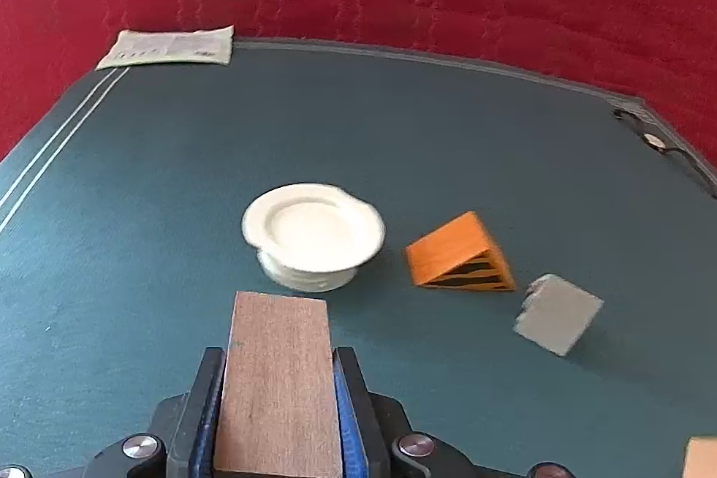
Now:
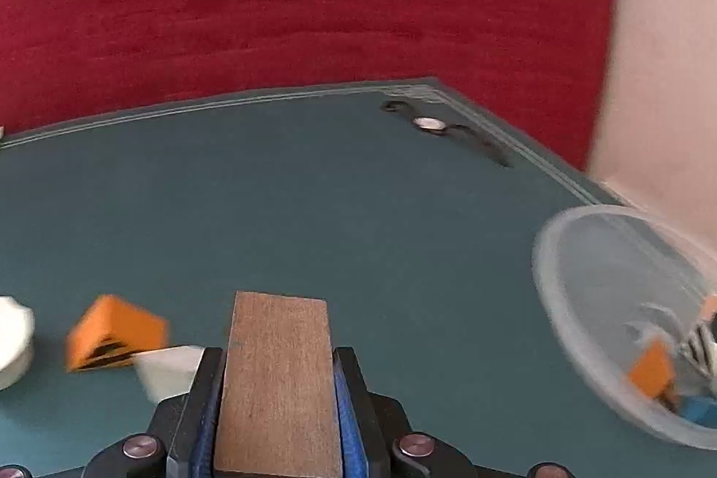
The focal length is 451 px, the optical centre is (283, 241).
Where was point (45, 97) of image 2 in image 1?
[287, 10]
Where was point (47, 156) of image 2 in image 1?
[298, 66]
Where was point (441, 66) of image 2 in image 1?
[648, 90]
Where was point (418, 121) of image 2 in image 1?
[646, 136]
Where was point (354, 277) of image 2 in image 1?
[640, 257]
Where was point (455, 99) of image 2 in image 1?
[663, 125]
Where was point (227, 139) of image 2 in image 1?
[490, 100]
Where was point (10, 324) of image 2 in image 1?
[354, 217]
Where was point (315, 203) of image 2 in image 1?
[591, 183]
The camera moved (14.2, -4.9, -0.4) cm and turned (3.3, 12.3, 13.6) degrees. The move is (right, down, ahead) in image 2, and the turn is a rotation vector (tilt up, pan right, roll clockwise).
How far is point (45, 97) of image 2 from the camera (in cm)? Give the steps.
In image 1: (287, 10)
Lens distortion: too large to triangulate
Estimated depth ≈ 50.3 cm
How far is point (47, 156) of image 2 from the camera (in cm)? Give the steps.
In image 1: (298, 66)
Lens distortion: too large to triangulate
Estimated depth ≈ 44.4 cm
